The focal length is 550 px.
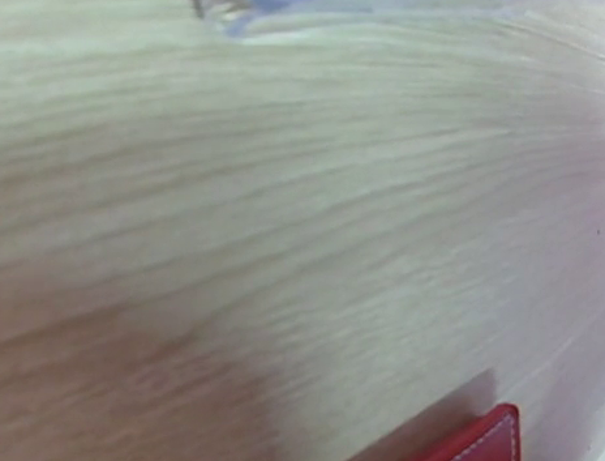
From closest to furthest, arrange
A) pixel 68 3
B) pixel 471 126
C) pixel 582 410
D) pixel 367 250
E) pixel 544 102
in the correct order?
pixel 68 3 < pixel 367 250 < pixel 471 126 < pixel 544 102 < pixel 582 410

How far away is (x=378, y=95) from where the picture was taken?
10.0 cm

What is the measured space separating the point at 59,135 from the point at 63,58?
1.0 centimetres

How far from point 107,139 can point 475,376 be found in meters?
0.102

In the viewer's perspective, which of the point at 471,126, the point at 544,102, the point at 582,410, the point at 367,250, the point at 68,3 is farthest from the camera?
the point at 582,410

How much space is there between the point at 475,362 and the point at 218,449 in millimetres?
73

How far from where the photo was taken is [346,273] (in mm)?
97

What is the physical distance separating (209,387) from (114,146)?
1.49 inches

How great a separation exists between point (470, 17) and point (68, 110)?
9.8cm

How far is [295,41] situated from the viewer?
0.288 ft

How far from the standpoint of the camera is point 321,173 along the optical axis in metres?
0.092

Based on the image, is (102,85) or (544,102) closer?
(102,85)

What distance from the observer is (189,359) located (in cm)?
7.7

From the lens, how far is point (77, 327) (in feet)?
0.217

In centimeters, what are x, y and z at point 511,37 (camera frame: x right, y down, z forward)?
(5.7, -5.4, 13.5)

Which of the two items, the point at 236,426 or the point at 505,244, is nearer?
the point at 236,426

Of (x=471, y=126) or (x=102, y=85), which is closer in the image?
(x=102, y=85)

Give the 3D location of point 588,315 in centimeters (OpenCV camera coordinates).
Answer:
(10.6, 2.8, 18.0)

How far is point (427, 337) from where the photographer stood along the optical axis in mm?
113

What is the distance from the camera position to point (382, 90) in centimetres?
10.1

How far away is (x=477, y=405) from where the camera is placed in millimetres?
130

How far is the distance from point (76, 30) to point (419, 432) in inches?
4.07

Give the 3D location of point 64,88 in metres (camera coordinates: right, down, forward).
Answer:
(-0.030, -0.019, 0.064)
